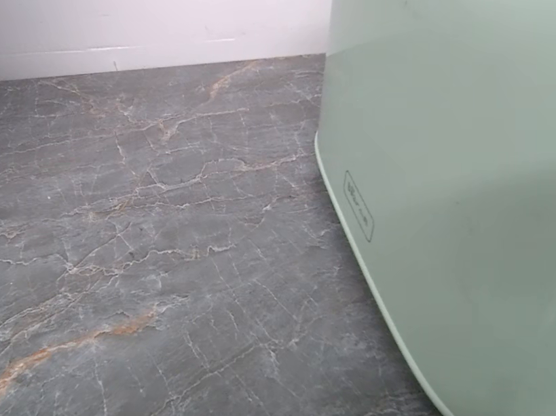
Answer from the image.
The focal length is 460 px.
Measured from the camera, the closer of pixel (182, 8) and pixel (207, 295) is pixel (207, 295).
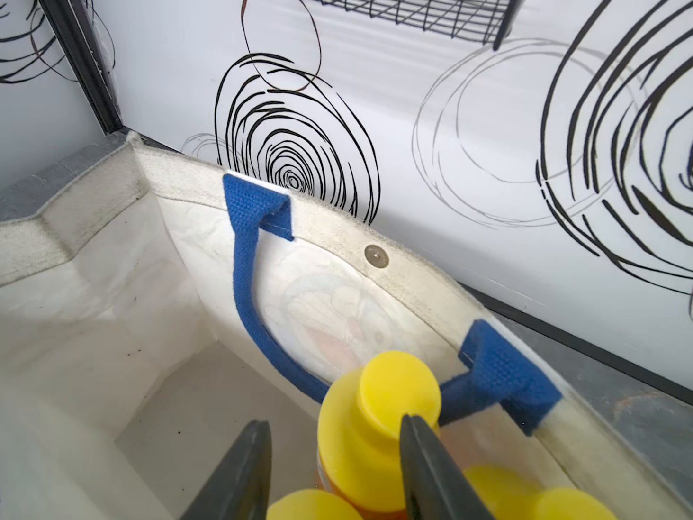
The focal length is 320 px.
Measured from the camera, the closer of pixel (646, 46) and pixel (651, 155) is pixel (646, 46).
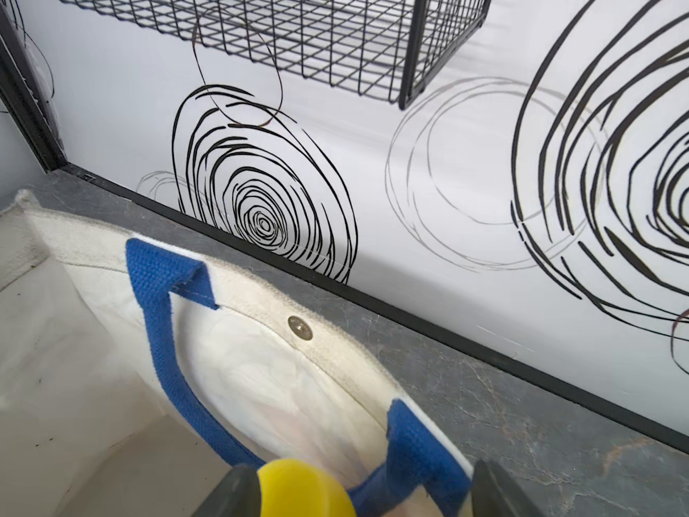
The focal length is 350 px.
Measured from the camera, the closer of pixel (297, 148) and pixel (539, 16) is pixel (539, 16).
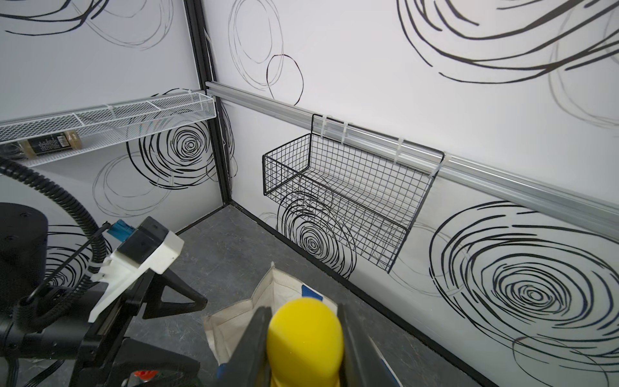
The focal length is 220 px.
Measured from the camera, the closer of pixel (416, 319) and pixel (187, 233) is pixel (416, 319).
